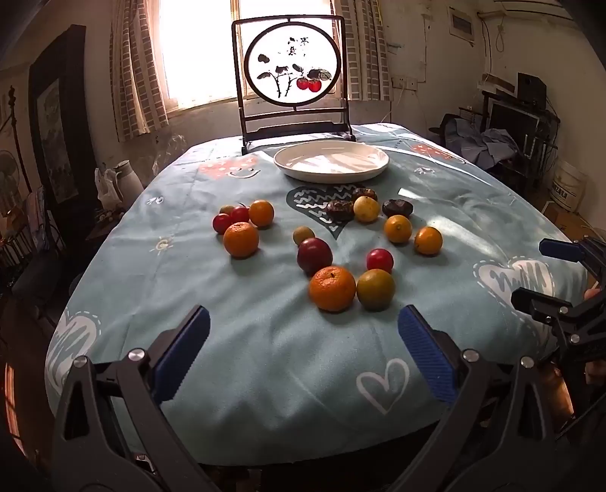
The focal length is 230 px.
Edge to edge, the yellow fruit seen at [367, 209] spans 4 cm.
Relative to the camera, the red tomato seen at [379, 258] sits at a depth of 24 cm.
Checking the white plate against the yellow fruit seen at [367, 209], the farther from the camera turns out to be the white plate.
